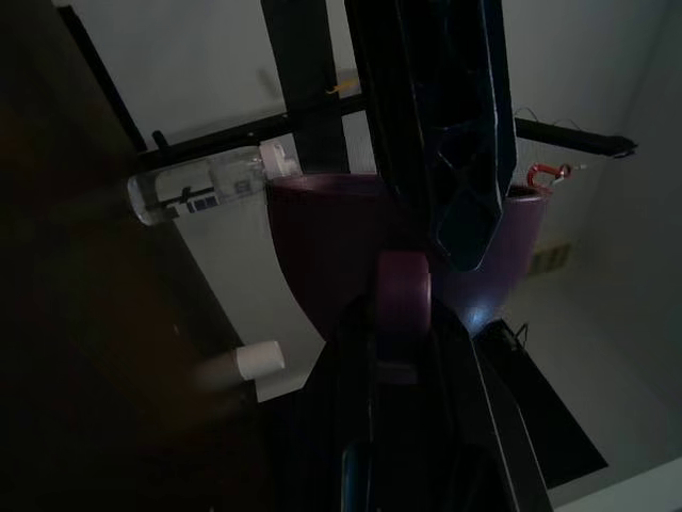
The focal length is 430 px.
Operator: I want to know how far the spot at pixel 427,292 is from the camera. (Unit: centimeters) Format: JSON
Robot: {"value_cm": 9.1}
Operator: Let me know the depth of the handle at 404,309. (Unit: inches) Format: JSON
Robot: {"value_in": 3.5}
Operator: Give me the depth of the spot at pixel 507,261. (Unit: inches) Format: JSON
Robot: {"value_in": 4.6}
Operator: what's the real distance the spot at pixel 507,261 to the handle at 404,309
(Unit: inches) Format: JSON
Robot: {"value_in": 1.7}
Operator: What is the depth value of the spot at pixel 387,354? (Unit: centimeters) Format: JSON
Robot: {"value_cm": 9.4}
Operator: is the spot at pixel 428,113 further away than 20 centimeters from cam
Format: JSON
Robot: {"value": false}
